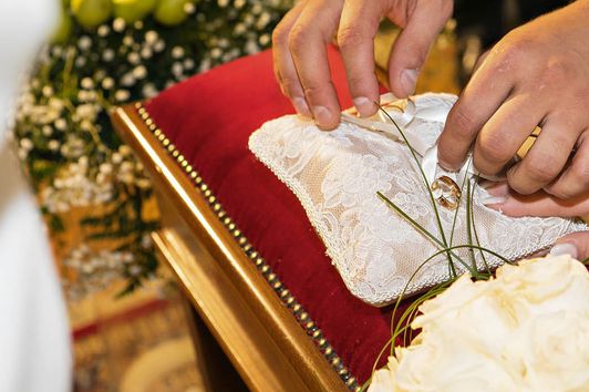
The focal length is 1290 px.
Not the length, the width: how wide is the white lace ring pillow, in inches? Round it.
8 in
